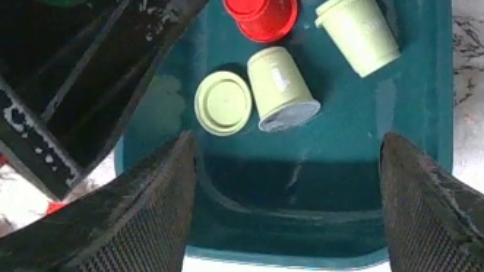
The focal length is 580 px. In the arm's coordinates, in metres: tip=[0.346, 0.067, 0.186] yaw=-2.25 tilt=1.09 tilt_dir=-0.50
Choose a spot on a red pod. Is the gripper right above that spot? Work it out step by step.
Red pod: at (261, 5)
Going straight down, the gripper lands at: (390, 170)
Error right in the picture ≈ -0.055 m
Error up in the picture ≈ 0.083 m
Picture right, in the arm's axes = (cos(yaw), sin(yaw)) = (cos(-2.25), sin(-2.25)) = (-0.628, -0.778)
Picture up, in the arm's axes = (-sin(yaw), cos(yaw)) = (0.778, -0.628)
Move = error right × picture right + error up × picture up = -0.055 × (-0.628, -0.778) + 0.083 × (0.778, -0.628) = (0.099, -0.009) m
Goal = tip + move = (0.346, 0.067) + (0.099, -0.009) = (0.445, 0.058) m
Distance to move = √(0.099² + (-0.009)²) = 0.099 m
Lined up (within 0.02 m)? 0.099 ≥ 0.02, so no
